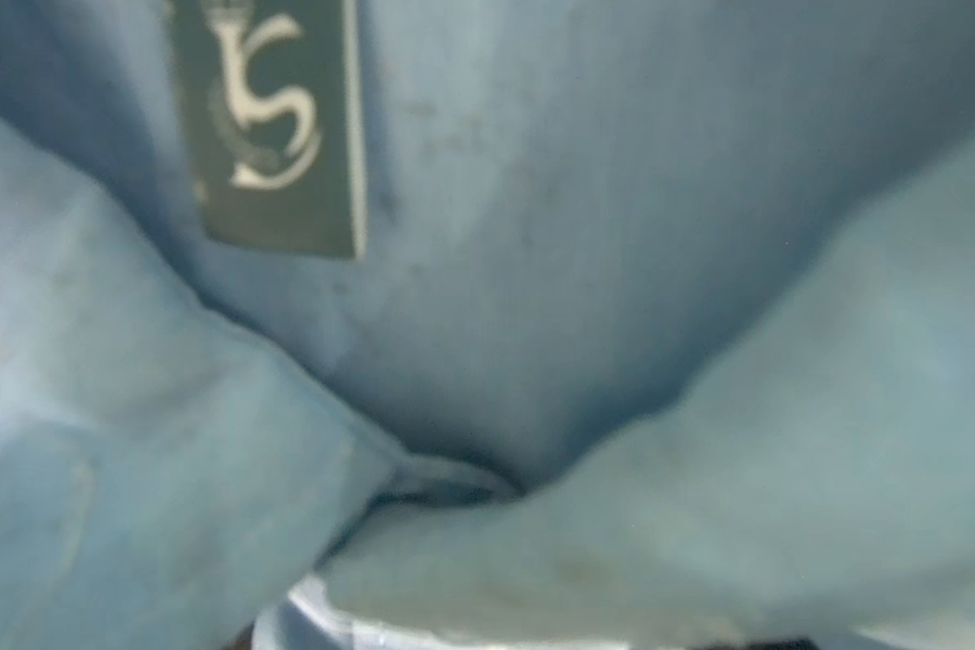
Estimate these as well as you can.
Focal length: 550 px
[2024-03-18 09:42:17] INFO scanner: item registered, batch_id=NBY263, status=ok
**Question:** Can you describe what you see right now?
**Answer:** I see a close-up of light blue fabric, apparently a garment, with overlapping folds and a dark tag with a pale curving design near the top.

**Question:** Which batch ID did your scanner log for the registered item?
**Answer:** NBY263

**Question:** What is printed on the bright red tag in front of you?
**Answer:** The tag is dark green, not red; it has a pale, S-like design.

**Question:** How far left/right, up/down and in/out from the fingertips is the dark green neck label at (271, 45)?
**Answer:** left by 0.9 in, up by 3.1 in, forward by 0.4 in

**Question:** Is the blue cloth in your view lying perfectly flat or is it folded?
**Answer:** It is folded, with two flaps meeting in a V shape.

